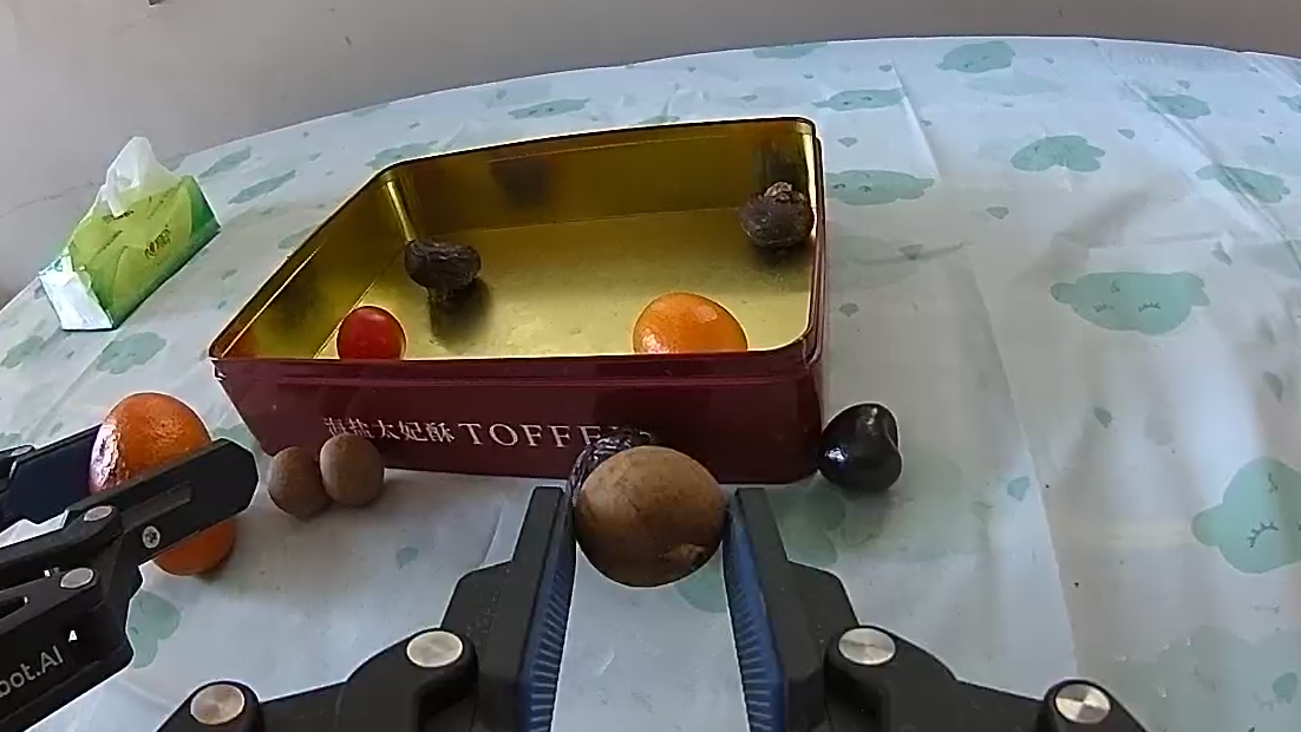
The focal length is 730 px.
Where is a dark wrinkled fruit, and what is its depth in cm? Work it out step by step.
Pixel: (858, 459)
Opposite edges: (860, 404), (860, 492)
Apparent span = 492 - 404 = 88 px
Physical span: about 2.7 cm
Distance from the camera = focal length * physical span / apparent span = 730 * 2.7 / 88 = 22.4 cm
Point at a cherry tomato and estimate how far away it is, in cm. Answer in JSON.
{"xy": [366, 337], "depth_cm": 29.4}
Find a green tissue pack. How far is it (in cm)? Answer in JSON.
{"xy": [150, 220], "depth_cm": 44.8}
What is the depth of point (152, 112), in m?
0.920
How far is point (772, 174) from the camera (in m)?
0.347
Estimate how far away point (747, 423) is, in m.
0.209
